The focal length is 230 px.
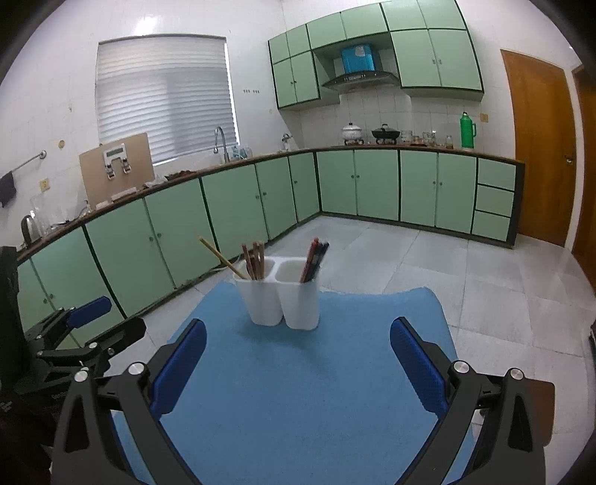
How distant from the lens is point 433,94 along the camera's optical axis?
1.536 metres

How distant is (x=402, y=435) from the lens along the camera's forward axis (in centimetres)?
20.8

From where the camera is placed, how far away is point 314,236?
213.4 cm

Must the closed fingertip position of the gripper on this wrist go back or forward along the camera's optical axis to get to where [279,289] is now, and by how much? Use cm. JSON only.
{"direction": "forward", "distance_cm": 25.1}

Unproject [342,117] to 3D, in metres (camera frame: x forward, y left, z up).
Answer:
(2.463, -0.555, 1.707)

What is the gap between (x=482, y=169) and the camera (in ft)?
4.330

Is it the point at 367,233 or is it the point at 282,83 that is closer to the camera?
the point at 367,233

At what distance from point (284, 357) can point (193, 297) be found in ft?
4.229

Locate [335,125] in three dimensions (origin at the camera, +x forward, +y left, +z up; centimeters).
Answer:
(257.2, -48.1, 163.8)

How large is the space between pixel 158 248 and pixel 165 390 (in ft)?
4.976

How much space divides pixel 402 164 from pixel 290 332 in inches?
76.50

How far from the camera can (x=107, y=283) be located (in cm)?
104.8

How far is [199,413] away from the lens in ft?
0.892

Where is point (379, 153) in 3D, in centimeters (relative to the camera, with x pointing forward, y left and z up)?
(189.7, -76.7, 94.0)

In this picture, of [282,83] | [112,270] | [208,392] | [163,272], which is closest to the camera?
[208,392]

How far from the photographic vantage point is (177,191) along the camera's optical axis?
1331mm

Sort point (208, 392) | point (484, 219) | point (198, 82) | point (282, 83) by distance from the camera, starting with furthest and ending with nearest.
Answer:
point (282, 83) > point (198, 82) > point (484, 219) > point (208, 392)

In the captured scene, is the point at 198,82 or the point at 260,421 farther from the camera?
the point at 198,82

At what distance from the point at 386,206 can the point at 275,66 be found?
2223 millimetres

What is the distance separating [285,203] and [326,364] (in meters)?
1.925

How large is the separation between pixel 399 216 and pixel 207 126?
209.0 centimetres

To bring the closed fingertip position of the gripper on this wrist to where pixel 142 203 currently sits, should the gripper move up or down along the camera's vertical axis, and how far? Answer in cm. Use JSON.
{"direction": "up", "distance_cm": 34.7}

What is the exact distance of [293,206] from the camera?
2.245 m

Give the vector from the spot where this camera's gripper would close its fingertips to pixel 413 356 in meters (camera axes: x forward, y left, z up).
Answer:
(-0.043, -0.051, -0.010)

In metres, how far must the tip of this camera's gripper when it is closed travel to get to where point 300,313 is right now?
0.285

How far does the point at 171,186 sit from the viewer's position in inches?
50.93

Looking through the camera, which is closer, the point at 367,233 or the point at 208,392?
the point at 208,392
